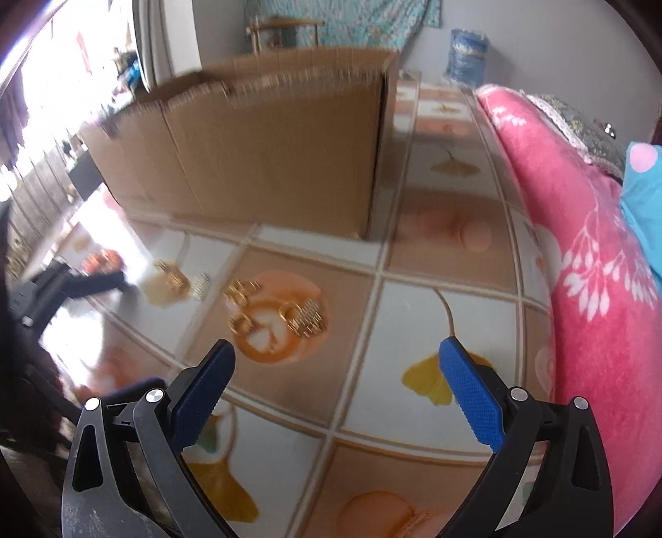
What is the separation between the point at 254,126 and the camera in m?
0.110

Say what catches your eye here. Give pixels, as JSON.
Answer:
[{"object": "hoops", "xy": [242, 323]}]

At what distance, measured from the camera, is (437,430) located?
0.097 metres

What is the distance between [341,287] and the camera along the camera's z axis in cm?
14.7

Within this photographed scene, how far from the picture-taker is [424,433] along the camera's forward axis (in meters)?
0.097

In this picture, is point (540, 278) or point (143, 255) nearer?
point (540, 278)

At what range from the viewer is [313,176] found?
0.431 feet

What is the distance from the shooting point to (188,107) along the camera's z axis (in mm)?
102

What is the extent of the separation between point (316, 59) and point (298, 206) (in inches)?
8.78

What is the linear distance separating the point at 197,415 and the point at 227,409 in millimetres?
43

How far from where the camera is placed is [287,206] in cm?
15.5

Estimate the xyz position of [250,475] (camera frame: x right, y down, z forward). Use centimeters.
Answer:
(-4.2, 9.5, 8.5)

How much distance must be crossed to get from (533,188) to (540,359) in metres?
0.218

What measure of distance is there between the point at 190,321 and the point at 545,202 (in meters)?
0.339

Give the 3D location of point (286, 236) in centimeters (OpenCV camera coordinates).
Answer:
(-3.6, -2.5, 17.0)

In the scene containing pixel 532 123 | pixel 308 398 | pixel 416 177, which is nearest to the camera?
pixel 308 398

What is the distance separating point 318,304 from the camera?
0.140 metres

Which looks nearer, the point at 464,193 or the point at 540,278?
the point at 540,278
